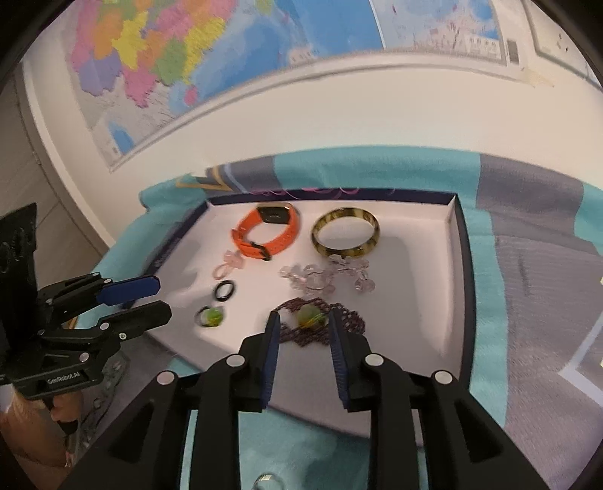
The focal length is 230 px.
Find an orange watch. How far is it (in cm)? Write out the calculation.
Location: (279, 213)
Edge pixels: (242, 254), (293, 207)
Apparent span = √((293 − 242)² + (254 − 207)²) = 69 px
True span ≈ 6.7 cm
Distance from the camera = focal length × true span / apparent span = 230 × 6.7 / 69 = 22.3 cm
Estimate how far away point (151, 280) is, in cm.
16.3
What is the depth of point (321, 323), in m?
0.15
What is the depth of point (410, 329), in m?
0.13
